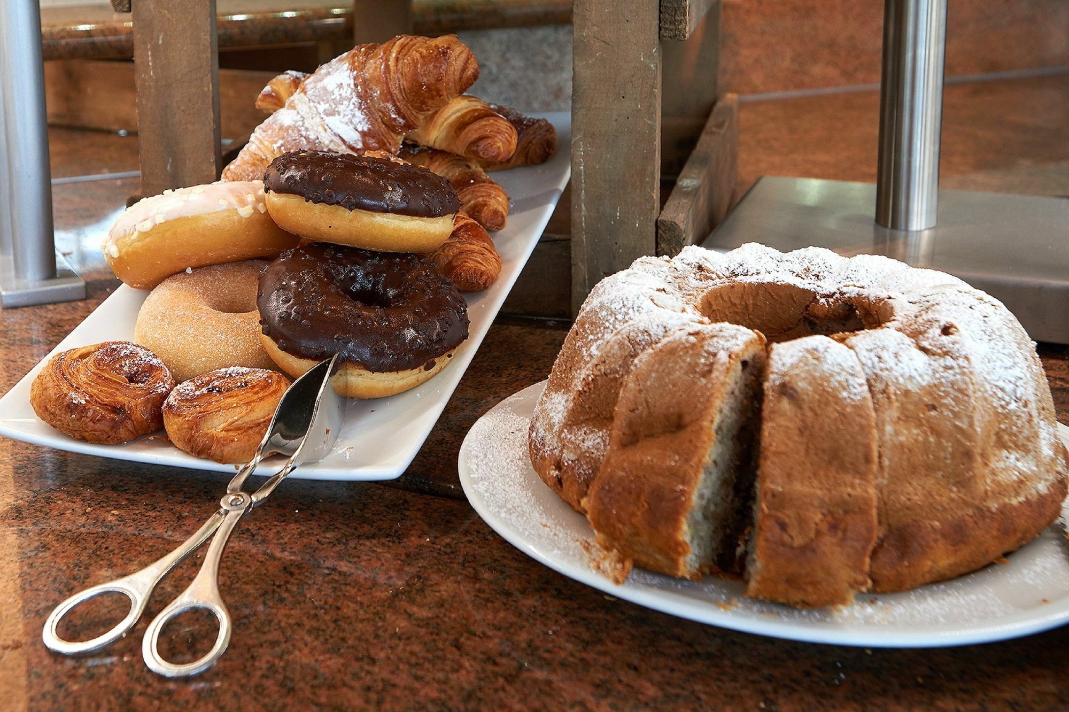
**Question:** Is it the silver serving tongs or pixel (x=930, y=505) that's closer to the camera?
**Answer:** pixel (x=930, y=505)

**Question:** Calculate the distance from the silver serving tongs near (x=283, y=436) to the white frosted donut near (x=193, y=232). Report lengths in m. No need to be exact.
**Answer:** approx. 0.14 m

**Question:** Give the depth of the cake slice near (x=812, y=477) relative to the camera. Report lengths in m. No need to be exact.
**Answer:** approx. 0.53 m

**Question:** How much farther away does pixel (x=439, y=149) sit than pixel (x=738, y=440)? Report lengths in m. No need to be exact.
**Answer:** approx. 0.33 m

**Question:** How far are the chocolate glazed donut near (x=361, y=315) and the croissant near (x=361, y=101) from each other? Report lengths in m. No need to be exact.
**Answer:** approx. 0.20 m

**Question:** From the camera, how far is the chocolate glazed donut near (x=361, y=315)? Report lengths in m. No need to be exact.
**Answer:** approx. 0.65 m

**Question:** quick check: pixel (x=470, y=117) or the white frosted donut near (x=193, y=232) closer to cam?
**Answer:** the white frosted donut near (x=193, y=232)

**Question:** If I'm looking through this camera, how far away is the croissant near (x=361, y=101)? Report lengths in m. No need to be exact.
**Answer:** approx. 0.81 m

